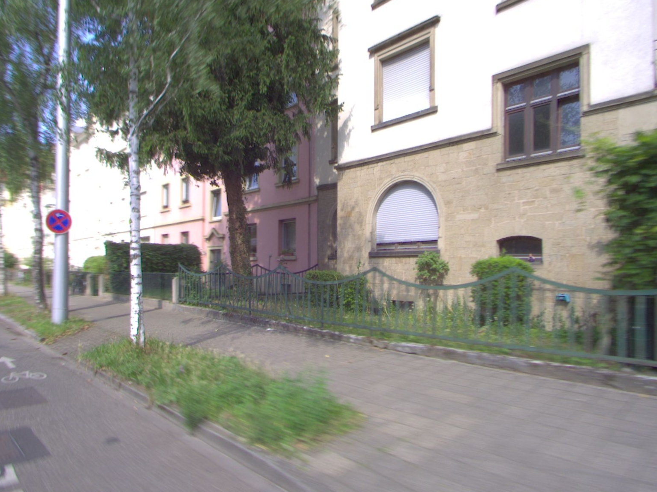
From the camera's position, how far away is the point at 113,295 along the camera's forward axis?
17.0 metres

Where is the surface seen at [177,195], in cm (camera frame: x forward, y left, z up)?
(2637, 957, 310)

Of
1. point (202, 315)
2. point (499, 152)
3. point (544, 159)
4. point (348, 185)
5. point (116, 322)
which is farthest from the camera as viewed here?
point (348, 185)

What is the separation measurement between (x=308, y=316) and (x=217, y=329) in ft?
7.40

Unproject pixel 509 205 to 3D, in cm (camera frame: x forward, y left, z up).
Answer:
(982, -412, 90)

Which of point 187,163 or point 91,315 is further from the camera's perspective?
point 91,315

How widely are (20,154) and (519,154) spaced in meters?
14.7

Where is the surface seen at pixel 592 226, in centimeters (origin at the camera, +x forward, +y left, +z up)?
(866, -526, 38)

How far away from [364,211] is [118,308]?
8705mm

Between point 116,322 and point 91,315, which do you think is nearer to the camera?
point 116,322

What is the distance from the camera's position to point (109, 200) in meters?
35.6

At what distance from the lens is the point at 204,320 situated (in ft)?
35.3

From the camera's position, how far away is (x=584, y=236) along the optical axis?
8.73 m

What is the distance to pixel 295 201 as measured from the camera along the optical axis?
1803cm

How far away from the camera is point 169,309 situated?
42.7 feet

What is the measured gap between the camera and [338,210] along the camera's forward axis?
13.6m

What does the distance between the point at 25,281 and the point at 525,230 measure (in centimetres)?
3448

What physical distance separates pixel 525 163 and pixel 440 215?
2.32m

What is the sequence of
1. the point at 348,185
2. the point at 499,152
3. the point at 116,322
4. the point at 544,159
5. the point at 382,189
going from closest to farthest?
the point at 544,159, the point at 499,152, the point at 116,322, the point at 382,189, the point at 348,185

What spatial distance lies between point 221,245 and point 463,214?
49.2 ft

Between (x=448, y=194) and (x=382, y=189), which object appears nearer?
(x=448, y=194)

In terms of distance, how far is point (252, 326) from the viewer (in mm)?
9744

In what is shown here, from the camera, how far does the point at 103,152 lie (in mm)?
10944
